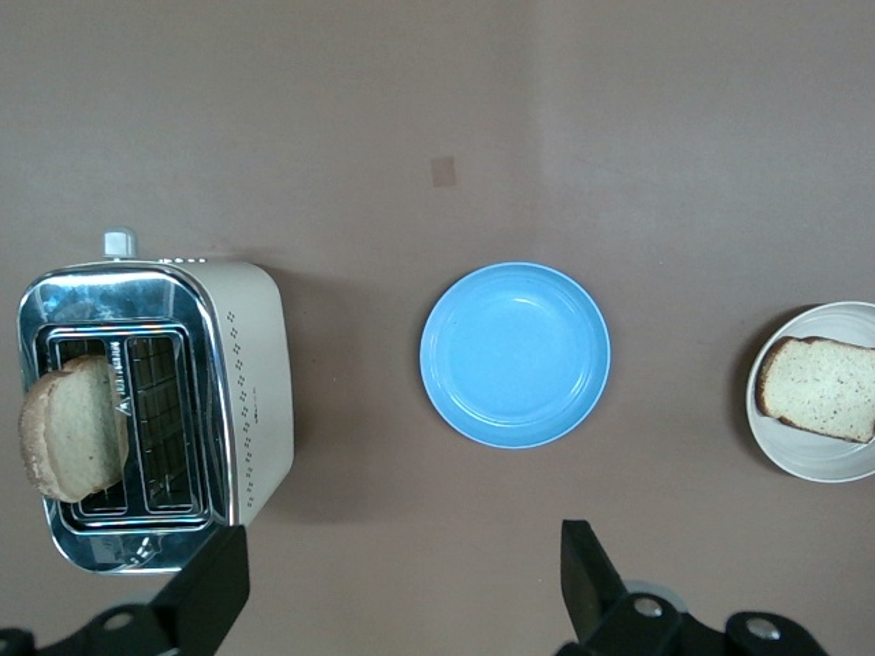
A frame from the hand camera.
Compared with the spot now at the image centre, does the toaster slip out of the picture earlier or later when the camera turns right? earlier
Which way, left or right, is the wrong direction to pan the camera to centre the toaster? right
